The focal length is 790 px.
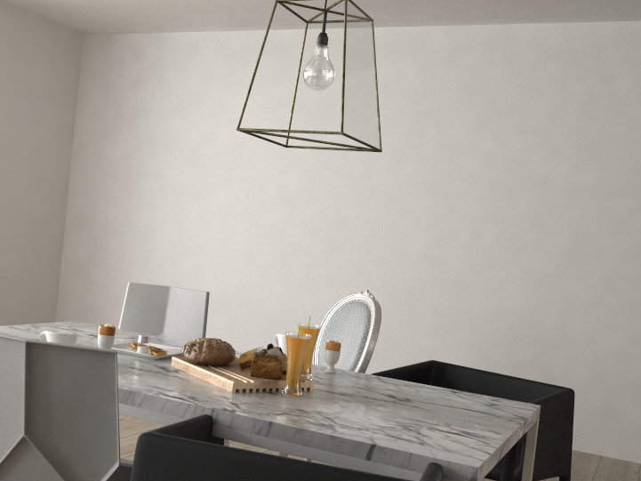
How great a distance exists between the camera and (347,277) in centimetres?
500

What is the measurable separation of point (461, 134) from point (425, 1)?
2.67 ft

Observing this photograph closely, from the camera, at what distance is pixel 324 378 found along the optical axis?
240 cm

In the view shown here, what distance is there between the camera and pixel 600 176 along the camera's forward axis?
4.45 meters

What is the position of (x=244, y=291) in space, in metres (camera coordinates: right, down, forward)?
(-0.51, 0.34, 5.29)

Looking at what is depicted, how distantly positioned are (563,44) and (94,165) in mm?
3352

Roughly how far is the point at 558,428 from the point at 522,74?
2.58 meters

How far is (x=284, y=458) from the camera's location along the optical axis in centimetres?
143

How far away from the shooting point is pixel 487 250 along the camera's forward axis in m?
4.67

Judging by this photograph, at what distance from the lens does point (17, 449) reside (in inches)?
62.0

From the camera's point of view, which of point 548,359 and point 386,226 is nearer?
point 548,359

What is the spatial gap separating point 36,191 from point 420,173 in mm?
2766

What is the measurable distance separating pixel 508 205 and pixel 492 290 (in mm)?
498

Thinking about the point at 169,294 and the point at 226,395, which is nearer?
the point at 226,395

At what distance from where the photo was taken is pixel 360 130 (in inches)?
83.1

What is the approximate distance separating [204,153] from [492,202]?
6.58ft

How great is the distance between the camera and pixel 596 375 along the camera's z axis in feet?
14.4

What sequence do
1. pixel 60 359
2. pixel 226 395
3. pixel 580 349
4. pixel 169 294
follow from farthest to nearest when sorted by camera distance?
pixel 580 349
pixel 169 294
pixel 226 395
pixel 60 359

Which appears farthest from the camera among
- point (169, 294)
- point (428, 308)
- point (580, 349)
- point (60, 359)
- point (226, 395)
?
point (428, 308)

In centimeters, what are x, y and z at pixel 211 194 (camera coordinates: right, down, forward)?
(-76, -32, 543)

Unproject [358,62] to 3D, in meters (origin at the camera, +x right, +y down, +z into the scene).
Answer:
(0.10, -0.47, 2.12)

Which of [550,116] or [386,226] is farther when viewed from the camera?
[386,226]

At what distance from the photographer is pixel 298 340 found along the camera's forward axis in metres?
2.04
